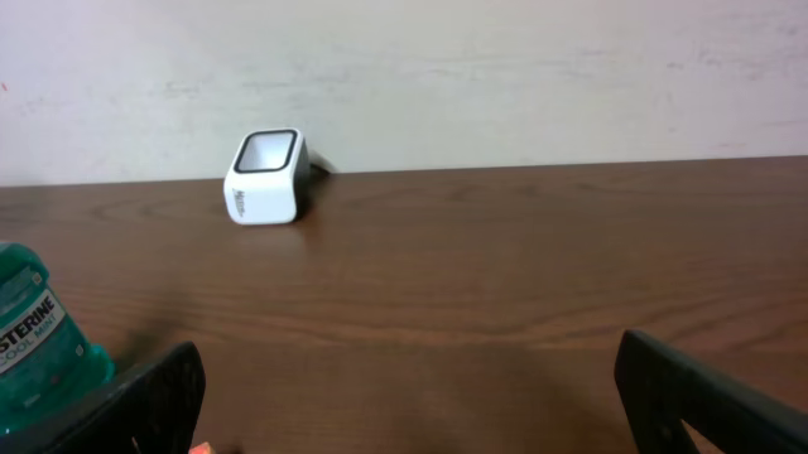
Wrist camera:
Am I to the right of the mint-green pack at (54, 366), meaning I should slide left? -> Yes
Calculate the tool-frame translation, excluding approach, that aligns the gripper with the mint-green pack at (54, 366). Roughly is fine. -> Left by 22 cm, down by 12 cm
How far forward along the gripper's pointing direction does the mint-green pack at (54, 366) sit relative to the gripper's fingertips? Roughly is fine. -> 13 cm
